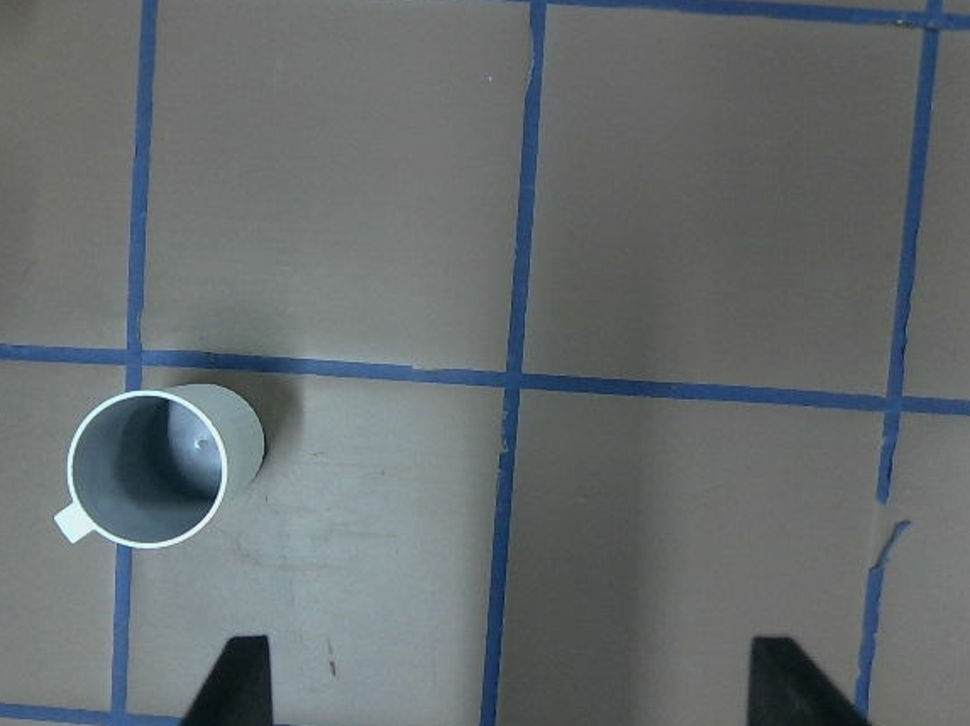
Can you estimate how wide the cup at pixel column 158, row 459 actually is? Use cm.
10.5 centimetres
